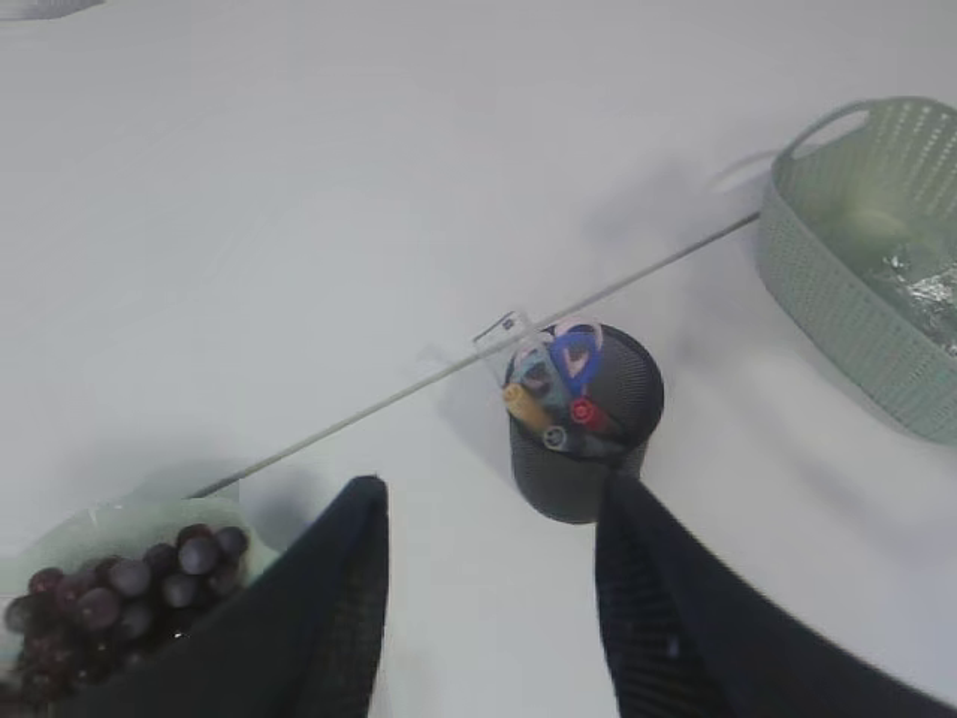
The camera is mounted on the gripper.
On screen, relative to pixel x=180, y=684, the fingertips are higher.
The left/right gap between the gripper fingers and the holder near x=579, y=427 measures 46 millimeters to the right.
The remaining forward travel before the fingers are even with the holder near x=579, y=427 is 227 millimeters.
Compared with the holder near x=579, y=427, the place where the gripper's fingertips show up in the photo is lower.
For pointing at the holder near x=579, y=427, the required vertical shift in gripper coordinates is down.
